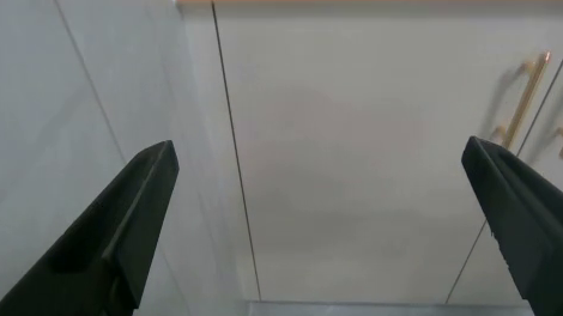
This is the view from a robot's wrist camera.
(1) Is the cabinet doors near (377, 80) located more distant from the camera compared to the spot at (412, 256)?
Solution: nope
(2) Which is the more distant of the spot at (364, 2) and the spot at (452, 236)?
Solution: The spot at (452, 236) is the farther one.
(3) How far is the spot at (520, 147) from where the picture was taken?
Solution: Estimated at 47.2 cm.
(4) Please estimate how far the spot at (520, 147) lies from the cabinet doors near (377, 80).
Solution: That's roughly 21.0 cm.
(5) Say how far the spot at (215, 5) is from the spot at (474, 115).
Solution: Looks like 31.1 cm.
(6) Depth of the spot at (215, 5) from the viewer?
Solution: The camera is 38.2 cm from the spot at (215, 5).
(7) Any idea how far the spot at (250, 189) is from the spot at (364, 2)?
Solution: Estimated: 29.3 cm.
